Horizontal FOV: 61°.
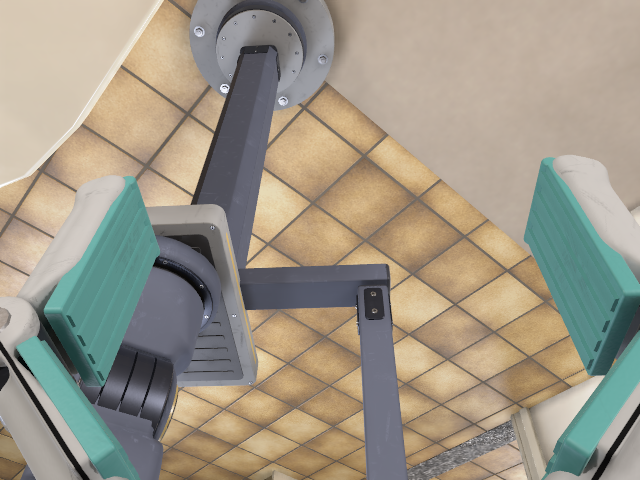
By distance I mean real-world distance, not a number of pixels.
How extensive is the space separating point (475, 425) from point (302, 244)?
135.8 centimetres

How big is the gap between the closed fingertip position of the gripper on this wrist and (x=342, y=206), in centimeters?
159.5

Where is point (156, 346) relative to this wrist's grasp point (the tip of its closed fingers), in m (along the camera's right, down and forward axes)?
(-0.148, 0.102, 0.343)

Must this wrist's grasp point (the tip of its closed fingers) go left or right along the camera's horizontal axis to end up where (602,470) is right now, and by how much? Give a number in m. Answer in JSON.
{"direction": "right", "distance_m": 0.034}

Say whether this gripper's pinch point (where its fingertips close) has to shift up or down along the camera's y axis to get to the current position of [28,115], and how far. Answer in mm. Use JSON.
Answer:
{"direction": "up", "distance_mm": 110}

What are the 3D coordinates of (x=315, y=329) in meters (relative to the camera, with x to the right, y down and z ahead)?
(-0.018, 0.348, 2.115)

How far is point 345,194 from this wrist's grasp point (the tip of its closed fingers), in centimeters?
156.8

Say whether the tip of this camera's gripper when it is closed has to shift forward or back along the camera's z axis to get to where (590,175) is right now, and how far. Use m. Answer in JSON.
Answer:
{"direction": "back", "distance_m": 0.019}

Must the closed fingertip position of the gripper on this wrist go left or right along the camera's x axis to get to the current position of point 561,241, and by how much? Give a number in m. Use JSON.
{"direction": "right", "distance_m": 0.047}

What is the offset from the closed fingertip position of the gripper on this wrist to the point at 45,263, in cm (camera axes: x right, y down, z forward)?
(-5.9, 1.3, -2.8)

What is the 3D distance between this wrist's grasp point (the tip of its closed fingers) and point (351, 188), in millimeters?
1555

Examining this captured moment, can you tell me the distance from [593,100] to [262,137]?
0.989m

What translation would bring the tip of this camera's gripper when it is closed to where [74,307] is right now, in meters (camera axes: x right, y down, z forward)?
(-0.050, 0.021, -0.035)

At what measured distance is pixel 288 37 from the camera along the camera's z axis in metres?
1.274

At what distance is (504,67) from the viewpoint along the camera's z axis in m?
1.423

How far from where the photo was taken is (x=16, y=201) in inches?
68.38

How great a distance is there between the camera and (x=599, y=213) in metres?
0.107

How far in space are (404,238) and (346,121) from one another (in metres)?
0.476

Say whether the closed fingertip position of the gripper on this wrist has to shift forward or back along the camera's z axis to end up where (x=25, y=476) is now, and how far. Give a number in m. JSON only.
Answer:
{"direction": "forward", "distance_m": 0.220}

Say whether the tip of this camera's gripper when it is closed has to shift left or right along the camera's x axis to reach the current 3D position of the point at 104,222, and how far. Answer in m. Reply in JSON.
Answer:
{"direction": "left", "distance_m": 0.051}
